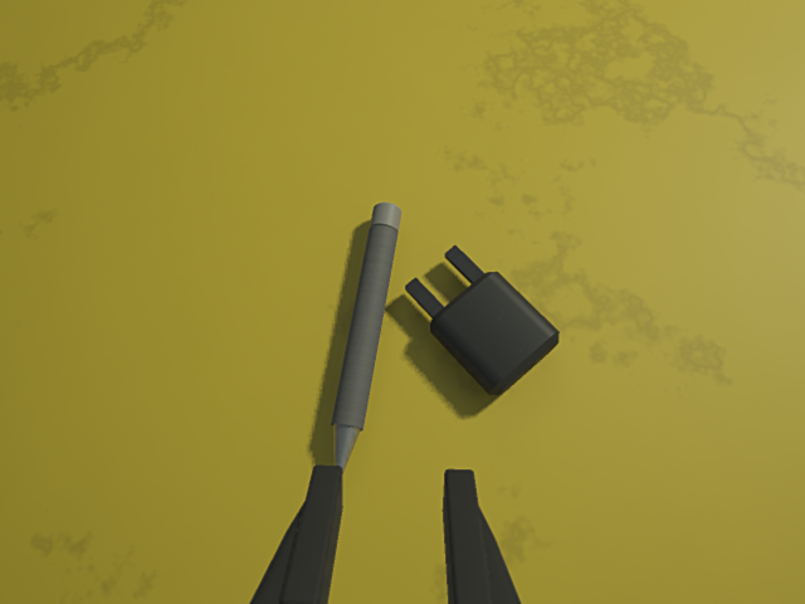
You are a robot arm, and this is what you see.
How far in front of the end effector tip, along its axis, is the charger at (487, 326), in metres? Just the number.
0.105
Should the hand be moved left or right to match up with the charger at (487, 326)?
right
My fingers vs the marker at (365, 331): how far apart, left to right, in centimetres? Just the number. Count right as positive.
-1.4
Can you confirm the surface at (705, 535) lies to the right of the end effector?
yep
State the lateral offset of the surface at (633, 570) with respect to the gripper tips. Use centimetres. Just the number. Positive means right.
8.3
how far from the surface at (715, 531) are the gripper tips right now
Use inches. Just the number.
5.7
